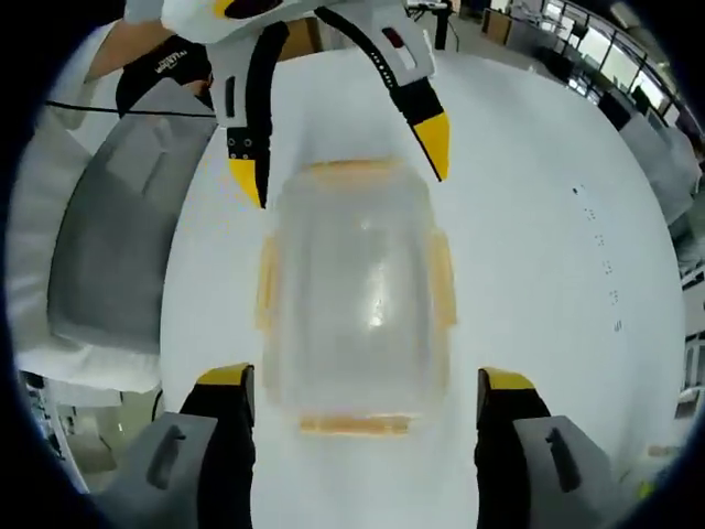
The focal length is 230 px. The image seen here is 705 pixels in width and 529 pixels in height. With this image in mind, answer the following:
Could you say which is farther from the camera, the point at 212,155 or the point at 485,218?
the point at 212,155

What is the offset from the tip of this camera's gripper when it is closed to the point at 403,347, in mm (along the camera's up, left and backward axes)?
(-12, -25, -60)

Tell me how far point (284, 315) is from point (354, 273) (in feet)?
0.24

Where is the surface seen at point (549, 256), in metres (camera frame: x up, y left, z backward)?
(0.013, -0.212, -0.201)

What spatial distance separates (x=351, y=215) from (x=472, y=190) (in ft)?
0.45

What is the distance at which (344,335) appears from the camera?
0.19m

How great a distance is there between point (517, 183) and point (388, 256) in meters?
0.20

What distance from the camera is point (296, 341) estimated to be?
19.5 cm

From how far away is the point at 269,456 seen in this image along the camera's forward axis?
15.9cm

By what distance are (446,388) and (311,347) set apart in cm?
12.4

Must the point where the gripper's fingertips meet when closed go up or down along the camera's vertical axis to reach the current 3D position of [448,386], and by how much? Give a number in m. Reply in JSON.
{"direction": "down", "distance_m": 0.047}

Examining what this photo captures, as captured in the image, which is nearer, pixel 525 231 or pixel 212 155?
pixel 525 231

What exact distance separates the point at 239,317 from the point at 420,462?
0.22m

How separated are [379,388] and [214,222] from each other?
260 mm

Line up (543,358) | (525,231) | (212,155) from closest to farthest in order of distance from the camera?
(543,358) < (525,231) < (212,155)

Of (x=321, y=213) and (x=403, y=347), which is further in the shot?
(x=321, y=213)

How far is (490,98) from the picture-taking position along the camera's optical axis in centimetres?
29.7

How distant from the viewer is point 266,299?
208 mm

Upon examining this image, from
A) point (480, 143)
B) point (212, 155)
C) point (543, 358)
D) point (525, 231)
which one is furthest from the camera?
point (212, 155)

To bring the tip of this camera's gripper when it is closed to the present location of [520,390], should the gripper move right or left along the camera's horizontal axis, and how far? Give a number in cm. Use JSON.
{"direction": "right", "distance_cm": 5.4}

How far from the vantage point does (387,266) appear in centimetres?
21.1

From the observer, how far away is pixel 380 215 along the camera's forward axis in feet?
0.74

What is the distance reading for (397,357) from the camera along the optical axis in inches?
7.30

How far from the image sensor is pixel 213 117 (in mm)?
313

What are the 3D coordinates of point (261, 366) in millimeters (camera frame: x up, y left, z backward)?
(-91, 93, -189)

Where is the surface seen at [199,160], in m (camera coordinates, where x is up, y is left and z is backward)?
(0.180, 0.270, -0.290)

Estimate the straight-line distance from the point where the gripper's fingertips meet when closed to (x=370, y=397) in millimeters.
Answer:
73
